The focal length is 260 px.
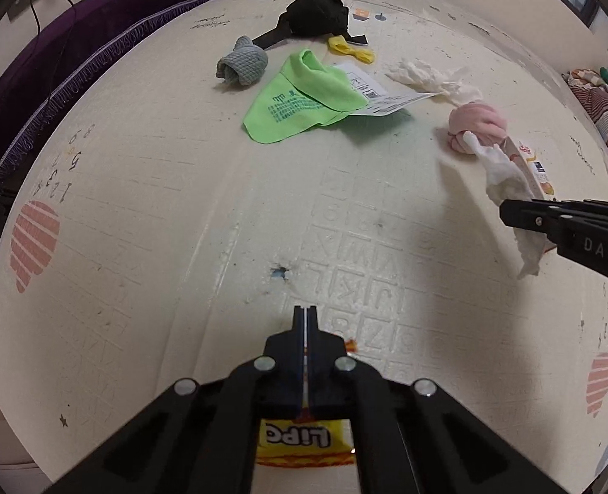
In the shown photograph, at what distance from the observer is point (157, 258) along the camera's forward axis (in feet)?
0.523

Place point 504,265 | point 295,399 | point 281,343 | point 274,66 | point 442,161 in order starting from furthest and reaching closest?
1. point 274,66
2. point 442,161
3. point 504,265
4. point 281,343
5. point 295,399

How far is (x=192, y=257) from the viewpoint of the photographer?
0.528ft

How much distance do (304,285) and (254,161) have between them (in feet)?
0.338

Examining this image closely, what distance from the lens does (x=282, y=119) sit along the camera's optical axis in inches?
7.73

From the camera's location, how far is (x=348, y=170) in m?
0.190

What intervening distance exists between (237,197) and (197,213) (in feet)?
0.103

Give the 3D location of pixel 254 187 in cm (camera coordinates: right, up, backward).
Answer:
(-3.6, 4.3, -18.0)

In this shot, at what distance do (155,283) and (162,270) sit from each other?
0.035 feet

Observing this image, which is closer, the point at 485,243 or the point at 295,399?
the point at 295,399

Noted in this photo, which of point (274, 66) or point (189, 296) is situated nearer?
point (189, 296)

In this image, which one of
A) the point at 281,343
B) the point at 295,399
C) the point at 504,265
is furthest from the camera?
the point at 504,265

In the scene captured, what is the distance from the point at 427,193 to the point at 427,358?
0.128 m

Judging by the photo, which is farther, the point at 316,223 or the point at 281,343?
the point at 316,223

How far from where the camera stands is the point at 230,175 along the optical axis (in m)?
0.183

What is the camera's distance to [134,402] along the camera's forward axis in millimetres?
124

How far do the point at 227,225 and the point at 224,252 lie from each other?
0.065 ft

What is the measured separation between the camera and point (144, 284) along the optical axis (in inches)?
6.01

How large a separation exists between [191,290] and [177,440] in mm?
120

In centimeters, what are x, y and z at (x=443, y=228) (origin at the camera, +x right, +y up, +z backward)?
(11.0, 1.5, -17.9)

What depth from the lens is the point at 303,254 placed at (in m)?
0.166

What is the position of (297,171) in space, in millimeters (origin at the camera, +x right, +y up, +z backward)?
(-5, 57, -187)

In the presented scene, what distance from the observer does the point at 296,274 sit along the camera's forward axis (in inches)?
6.35
